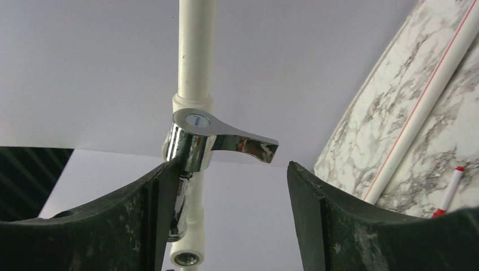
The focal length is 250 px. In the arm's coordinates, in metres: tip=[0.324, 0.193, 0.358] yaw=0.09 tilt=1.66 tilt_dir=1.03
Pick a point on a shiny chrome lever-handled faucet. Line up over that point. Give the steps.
Shiny chrome lever-handled faucet: at (200, 135)
Going straight down, the gripper lands at: (232, 167)
Error right in the image ≈ 0.017 m (as if seen from straight overhead; perspective puts the point's pixel left of the landing spot)
Error up in the image ≈ 0.002 m
Image right, in the arm's axes = (cos(yaw), sin(yaw)) = (cos(0.09), sin(0.09)) = (0.996, 0.090)
Image up, in the arm's axes = (-sin(yaw), cos(yaw)) = (-0.090, 0.996)
Move = error right * image right + error up * image up = 0.017 * (0.996, 0.090) + 0.002 * (-0.090, 0.996) = (0.017, 0.004) m
New position = tip + move = (0.324, 0.193) + (0.017, 0.004) = (0.341, 0.197) m
Length of the move = sqrt(0.017^2 + 0.004^2) = 0.017 m
Already lined up (within 0.02 m)? 0.017 < 0.02, so yes
